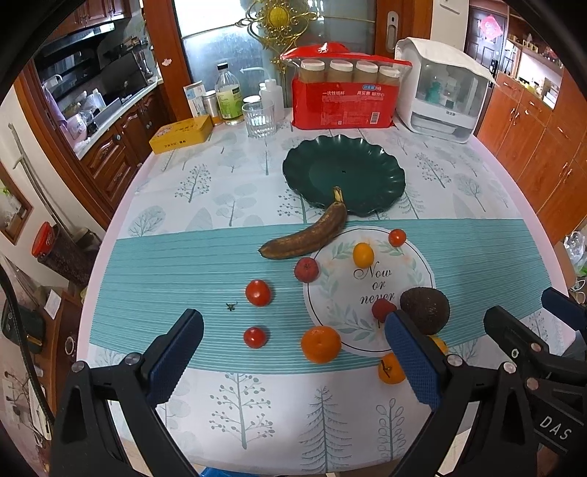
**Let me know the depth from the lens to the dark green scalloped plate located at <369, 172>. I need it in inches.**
about 16.7 inches

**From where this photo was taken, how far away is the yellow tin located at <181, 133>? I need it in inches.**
about 20.4 inches

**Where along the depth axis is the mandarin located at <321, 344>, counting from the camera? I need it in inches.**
about 9.2 inches

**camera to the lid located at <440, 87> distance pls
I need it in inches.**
about 16.0 inches

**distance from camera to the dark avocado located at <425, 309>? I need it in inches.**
about 9.1 inches

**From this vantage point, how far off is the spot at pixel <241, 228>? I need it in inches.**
about 14.7 inches

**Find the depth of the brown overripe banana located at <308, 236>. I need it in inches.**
about 12.5 inches

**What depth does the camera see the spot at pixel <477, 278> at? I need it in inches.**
about 11.5 inches

